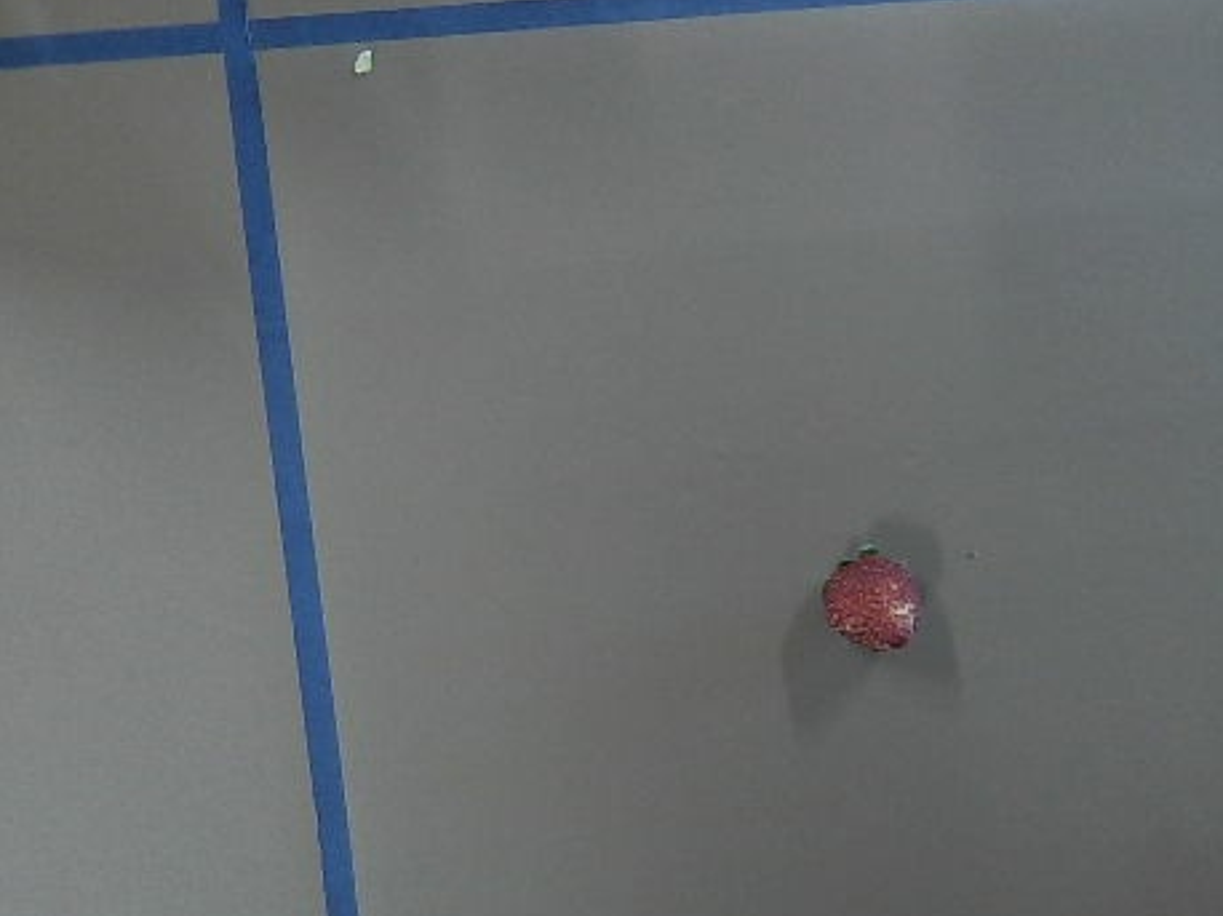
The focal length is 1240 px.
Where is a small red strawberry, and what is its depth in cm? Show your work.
Pixel: (874, 599)
Opposite edges: (833, 577), (915, 626)
Size in the image = √((915 − 833)² + (626 − 577)²) = 96 px
Physical size ≈ 3.1 cm
Distance = focal length × physical size / size in the image = 1240 × 3.1 / 96 = 40.0 cm
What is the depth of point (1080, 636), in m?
0.430
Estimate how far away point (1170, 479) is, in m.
0.433
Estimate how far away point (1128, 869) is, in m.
0.433
